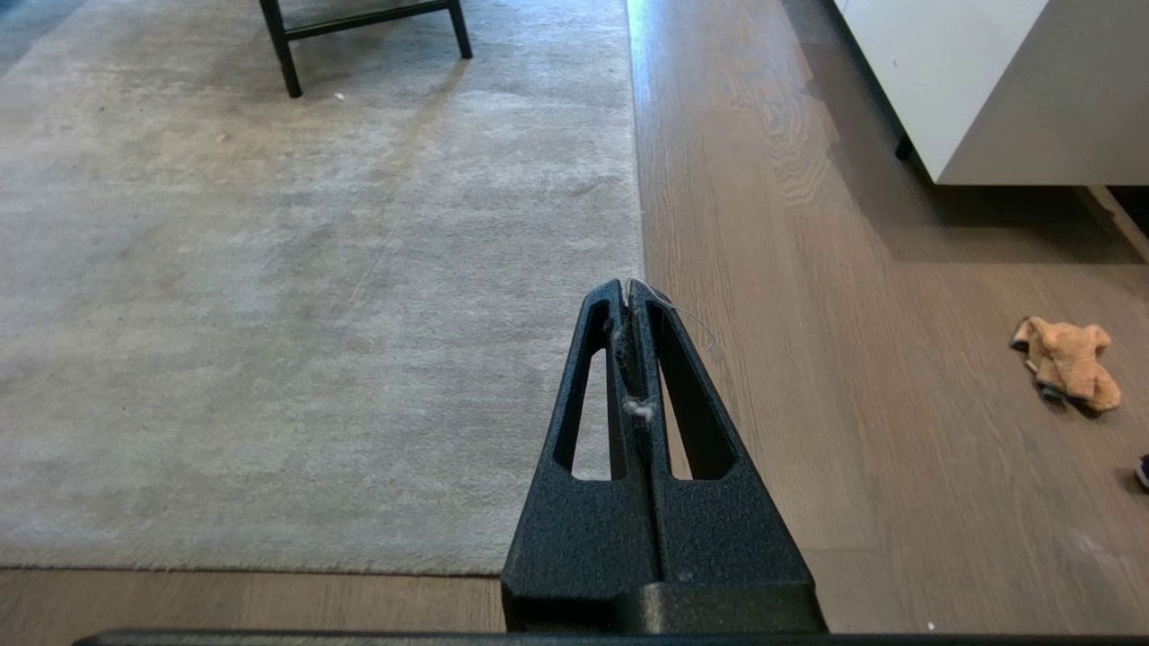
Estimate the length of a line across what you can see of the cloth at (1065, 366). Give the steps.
True span ≈ 11.4 cm
Edge pixels: (1061, 402), (1071, 324)
Span in the image = √((1071 - 1061)² + (402 - 324)²) = 79 px
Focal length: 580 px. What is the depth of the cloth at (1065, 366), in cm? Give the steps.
Depth = focal length · true span / span in the image = 580 · 11.4 / 79 = 83.7 cm
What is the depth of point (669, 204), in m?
1.08
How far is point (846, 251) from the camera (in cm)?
100.4
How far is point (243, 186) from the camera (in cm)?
110.9
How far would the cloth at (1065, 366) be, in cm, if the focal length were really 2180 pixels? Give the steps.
Depth = focal length · true span / span in the image = 2180 · 11.4 / 79 = 314.6 cm
